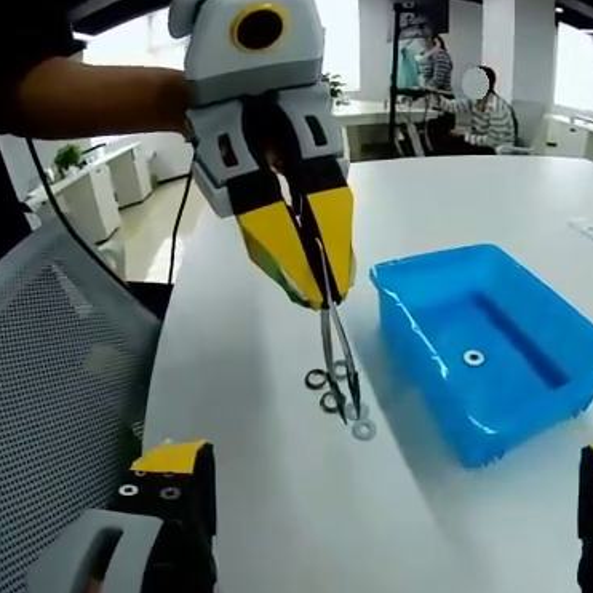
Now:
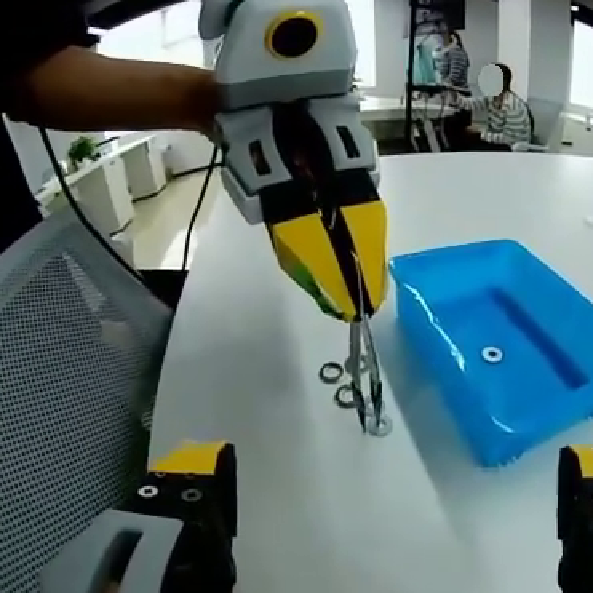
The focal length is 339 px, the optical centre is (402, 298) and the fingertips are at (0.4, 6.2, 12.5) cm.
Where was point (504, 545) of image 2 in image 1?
[491, 544]
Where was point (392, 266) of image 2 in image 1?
[374, 273]
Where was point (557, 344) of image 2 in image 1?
[538, 346]
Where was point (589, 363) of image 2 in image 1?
[569, 364]
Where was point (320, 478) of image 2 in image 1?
[306, 481]
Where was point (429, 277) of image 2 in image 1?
[410, 283]
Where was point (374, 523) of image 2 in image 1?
[361, 524]
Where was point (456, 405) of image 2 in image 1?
[438, 407]
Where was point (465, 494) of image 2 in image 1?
[451, 495]
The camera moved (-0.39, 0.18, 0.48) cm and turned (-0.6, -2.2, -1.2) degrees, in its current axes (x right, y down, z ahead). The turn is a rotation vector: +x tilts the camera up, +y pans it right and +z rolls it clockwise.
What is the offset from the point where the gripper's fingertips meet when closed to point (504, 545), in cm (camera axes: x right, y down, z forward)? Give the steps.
In image 1: (491, 544)
Lens distortion: too large to triangulate
Depth by eye ≈ 13.7 cm
Right of the camera ≈ 5.4 cm
Down from the camera ≈ 13.0 cm
Offset = (right, down, depth) - fingertips = (5.4, 13.0, 13.7) - (0.4, 6.2, 12.5) = (5.0, 6.8, 1.2) cm
Between the fingers? no
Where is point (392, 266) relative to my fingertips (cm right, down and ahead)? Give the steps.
In image 1: (374, 273)
Lens distortion: small
Corrected for the turn = (374, 273) rotated by (0.6, 2.2, 1.2) degrees = (388, 269)
Parallax in x = 388 - 392 = -4 px, too small to triangulate
Depth by eye ≈ 25.6 cm
Right of the camera = (x - centre x) * depth / focal length = (392 - 402) * 25.6 / 339 = -0.8 cm
Down from the camera = (y - centre y) * depth / focal length = (266 - 298) * 25.6 / 339 = -2.4 cm
Offset = (right, down, depth) - fingertips = (-0.8, -2.4, 25.6) - (0.4, 6.2, 12.5) = (-1.2, -8.6, 13.1) cm
Between the fingers? no
